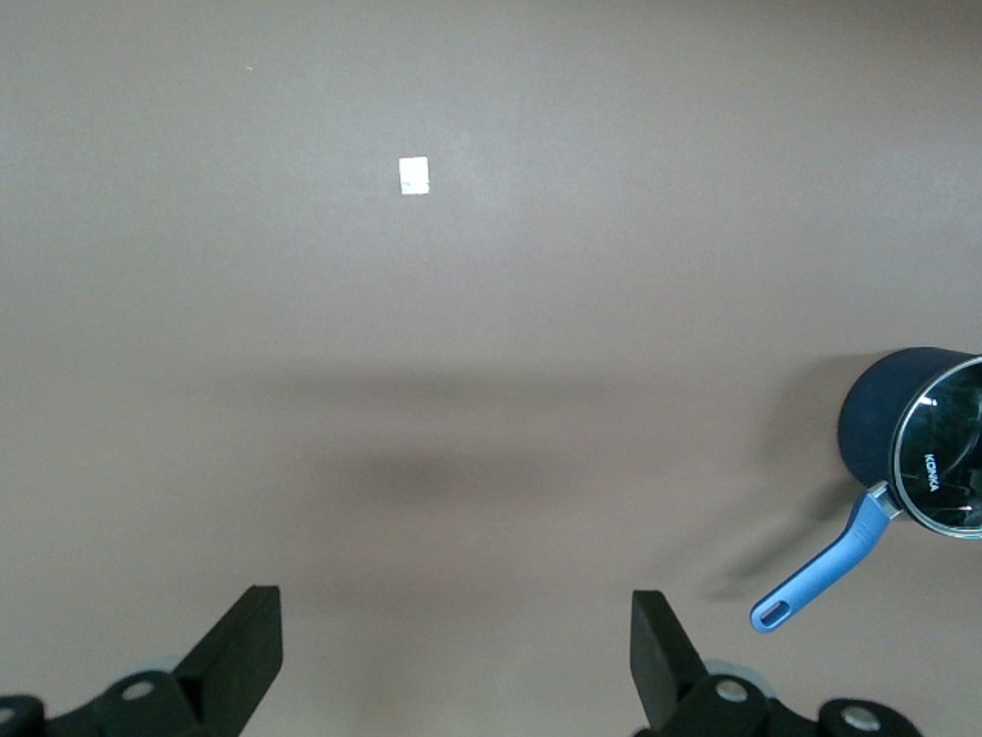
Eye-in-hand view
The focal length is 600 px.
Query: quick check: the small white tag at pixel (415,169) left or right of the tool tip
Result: That's left.
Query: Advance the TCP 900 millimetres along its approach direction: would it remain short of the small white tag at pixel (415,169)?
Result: no
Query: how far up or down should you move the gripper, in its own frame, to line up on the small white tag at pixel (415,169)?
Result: Move the gripper 210 millimetres up.
